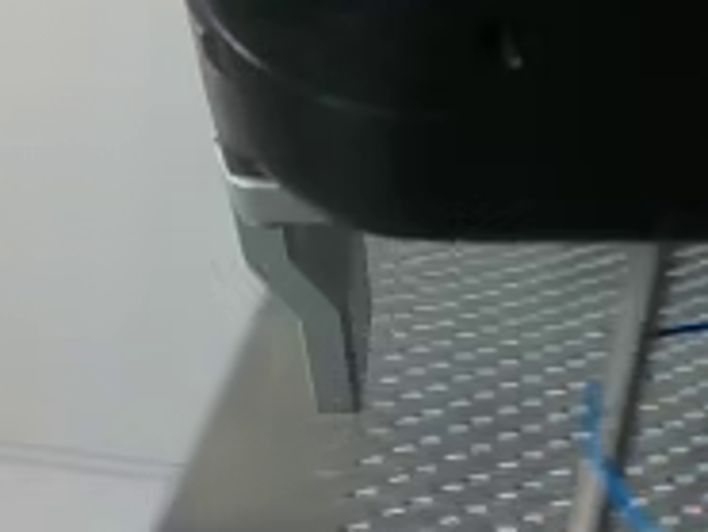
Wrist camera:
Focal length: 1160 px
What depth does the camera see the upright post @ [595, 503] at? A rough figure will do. 31 centimetres
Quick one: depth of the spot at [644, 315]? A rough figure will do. 28 centimetres
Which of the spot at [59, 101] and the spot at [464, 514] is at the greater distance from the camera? the spot at [59, 101]
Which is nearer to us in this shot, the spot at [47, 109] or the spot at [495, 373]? the spot at [495, 373]
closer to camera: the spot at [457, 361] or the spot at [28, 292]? the spot at [457, 361]
